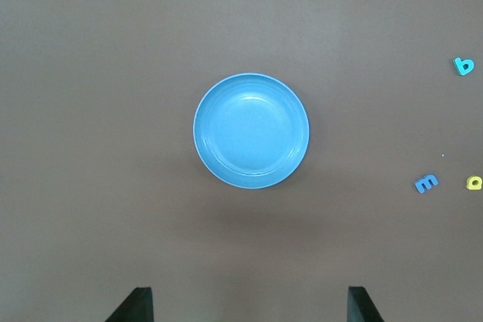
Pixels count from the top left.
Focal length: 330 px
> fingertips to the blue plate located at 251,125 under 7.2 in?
No
